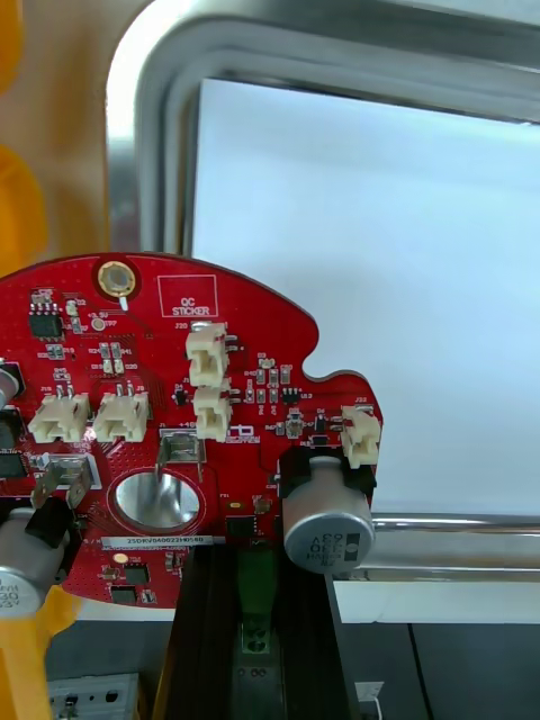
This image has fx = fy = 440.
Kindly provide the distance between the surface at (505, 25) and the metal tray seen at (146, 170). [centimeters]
Approx. 11.9 cm.
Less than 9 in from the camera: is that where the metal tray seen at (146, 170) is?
Yes.
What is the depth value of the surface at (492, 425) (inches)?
Approx. 9.5 in.
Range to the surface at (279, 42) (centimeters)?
Approx. 13.4 cm.
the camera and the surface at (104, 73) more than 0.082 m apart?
Yes.
